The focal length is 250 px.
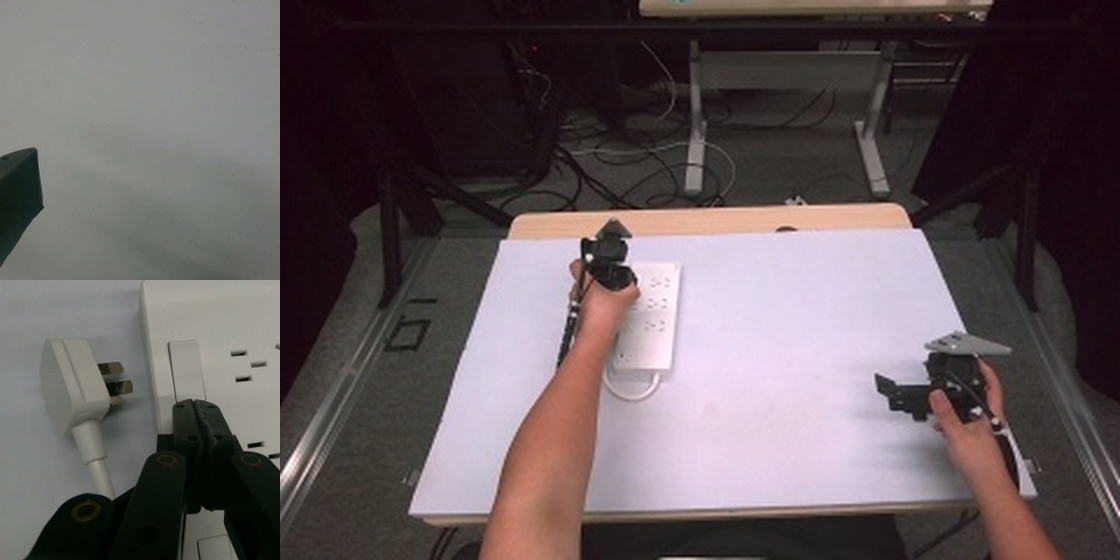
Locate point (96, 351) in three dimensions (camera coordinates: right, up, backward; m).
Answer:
(-0.023, 0.037, -0.143)

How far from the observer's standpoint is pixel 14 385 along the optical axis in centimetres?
14.0

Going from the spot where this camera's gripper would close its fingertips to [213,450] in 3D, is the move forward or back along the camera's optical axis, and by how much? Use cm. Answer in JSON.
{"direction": "back", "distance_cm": 3.5}

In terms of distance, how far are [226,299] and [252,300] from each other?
1.3 cm

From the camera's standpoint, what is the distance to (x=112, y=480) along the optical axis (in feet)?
0.434

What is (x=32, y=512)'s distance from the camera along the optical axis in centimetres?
13.1

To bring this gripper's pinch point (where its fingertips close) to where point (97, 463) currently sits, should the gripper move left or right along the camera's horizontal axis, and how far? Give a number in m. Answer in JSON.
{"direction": "left", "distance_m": 0.043}

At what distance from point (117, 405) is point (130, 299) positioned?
6.3 cm

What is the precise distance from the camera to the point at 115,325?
0.145 meters

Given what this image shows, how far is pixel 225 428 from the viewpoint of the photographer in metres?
0.079

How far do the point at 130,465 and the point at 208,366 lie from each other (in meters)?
0.064

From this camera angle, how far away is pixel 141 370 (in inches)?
5.55

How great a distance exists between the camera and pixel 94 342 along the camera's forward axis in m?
0.144

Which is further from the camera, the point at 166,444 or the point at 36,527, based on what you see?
the point at 36,527

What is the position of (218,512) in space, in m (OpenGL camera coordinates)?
(0.033, -0.039, -0.103)

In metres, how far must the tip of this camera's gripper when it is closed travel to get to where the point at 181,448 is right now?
0.035

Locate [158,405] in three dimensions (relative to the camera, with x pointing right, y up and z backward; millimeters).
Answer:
(8, 7, -114)

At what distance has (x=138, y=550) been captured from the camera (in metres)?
0.048

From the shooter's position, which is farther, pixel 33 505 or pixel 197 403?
pixel 33 505

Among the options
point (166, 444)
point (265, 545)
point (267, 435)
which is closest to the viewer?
point (265, 545)

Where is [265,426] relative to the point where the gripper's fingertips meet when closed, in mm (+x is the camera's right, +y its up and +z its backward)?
(32, -1, -2)

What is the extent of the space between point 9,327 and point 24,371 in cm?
2.6

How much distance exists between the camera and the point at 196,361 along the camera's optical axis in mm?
115

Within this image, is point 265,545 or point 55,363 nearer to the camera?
point 265,545

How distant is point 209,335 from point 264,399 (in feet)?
0.132

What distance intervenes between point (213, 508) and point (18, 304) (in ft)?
0.473

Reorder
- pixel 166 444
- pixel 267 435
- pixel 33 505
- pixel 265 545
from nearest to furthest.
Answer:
pixel 265 545 < pixel 166 444 < pixel 267 435 < pixel 33 505
